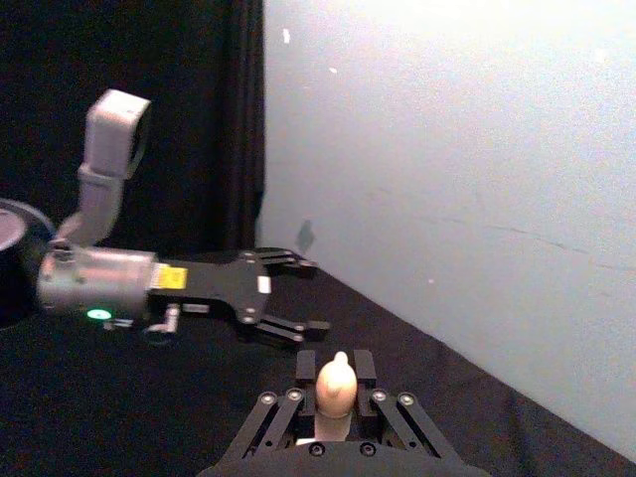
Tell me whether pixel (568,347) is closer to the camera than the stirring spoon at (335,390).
no
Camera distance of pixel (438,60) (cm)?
51 cm
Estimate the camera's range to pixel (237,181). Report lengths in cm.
92 cm
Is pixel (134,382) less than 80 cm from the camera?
yes
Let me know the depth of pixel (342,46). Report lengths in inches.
26 in
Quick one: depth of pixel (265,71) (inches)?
35 in
